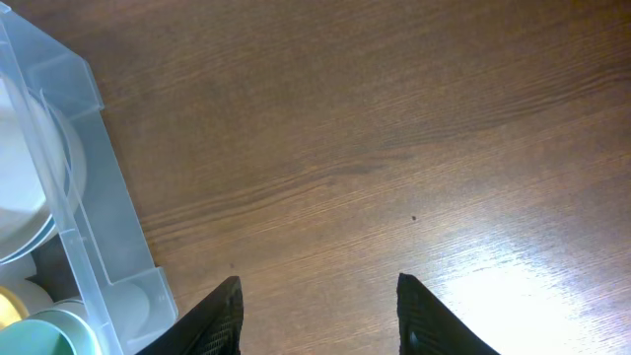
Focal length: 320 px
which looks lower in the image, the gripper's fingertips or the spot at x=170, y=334 The spot at x=170, y=334.
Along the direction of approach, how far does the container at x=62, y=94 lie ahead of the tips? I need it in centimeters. Roughly 29.2 centimeters.
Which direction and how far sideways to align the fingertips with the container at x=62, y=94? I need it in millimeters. Left by 286 millimeters.
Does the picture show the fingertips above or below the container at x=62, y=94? Below.
